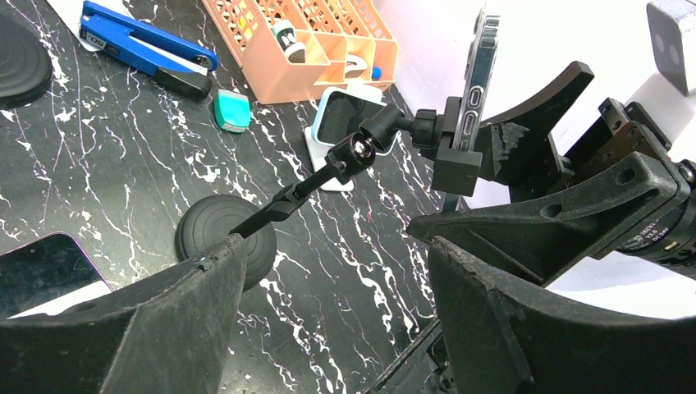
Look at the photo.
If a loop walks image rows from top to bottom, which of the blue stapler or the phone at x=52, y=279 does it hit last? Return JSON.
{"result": "the phone"}

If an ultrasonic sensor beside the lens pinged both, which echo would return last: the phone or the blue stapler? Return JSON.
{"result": "the blue stapler"}

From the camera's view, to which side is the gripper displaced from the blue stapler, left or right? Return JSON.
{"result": "right"}

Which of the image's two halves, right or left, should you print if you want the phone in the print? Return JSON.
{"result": "left"}

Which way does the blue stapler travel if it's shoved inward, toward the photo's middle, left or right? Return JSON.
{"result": "right"}

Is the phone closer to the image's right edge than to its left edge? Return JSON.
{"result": "no"}

